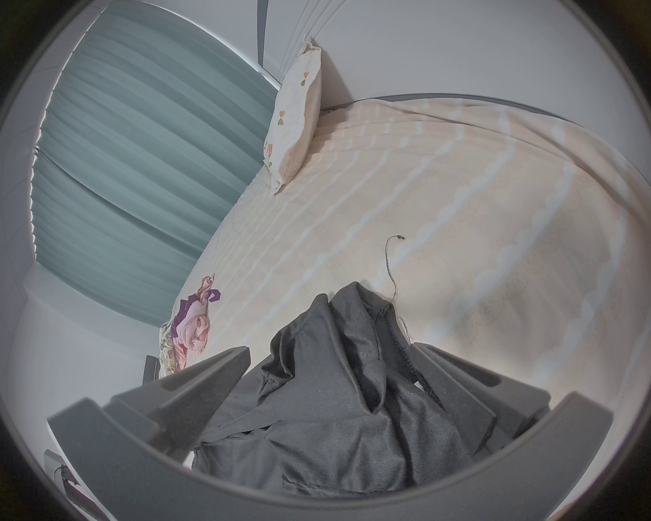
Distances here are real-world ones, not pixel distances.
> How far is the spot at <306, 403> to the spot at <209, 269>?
Roughly 0.814 meters in a straight line.
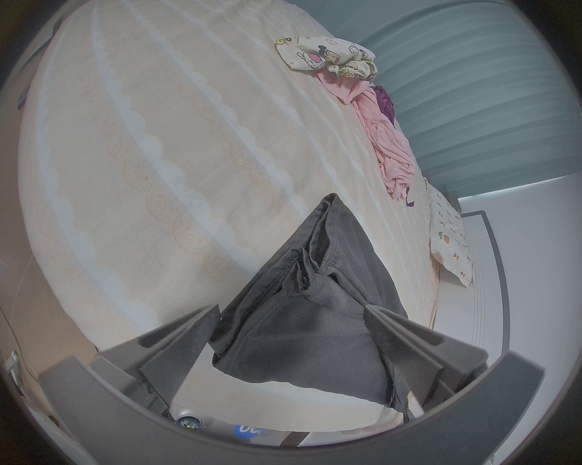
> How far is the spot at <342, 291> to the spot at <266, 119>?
Roughly 0.201 meters in a straight line.
